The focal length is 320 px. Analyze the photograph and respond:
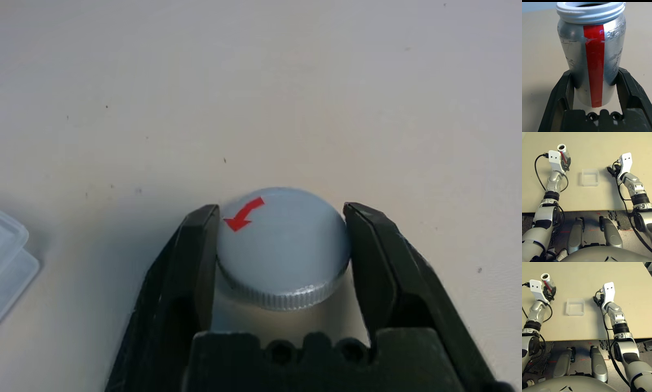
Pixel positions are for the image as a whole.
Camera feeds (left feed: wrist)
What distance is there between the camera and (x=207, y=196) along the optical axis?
143mm

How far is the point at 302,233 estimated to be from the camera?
11.2cm

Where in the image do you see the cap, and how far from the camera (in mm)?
(282, 244), 110 mm

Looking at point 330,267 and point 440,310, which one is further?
point 330,267

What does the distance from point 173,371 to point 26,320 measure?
3.21 inches

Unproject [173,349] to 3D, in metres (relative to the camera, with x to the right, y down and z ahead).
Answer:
(-0.019, 0.035, 0.072)

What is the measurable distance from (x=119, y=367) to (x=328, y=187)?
0.349 ft

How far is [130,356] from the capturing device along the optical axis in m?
0.063

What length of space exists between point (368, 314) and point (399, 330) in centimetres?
3.5

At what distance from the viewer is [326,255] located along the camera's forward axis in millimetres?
109

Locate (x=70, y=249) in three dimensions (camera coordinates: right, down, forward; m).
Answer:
(-0.078, 0.022, 0.132)

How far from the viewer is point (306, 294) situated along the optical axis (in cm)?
10.3

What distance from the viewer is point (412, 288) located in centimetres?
7.6

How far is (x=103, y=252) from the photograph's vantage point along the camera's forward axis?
5.12 inches

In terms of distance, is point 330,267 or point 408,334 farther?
point 330,267

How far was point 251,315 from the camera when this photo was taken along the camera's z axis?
0.122 m

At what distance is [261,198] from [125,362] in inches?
2.85

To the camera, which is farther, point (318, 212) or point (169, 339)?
point (318, 212)
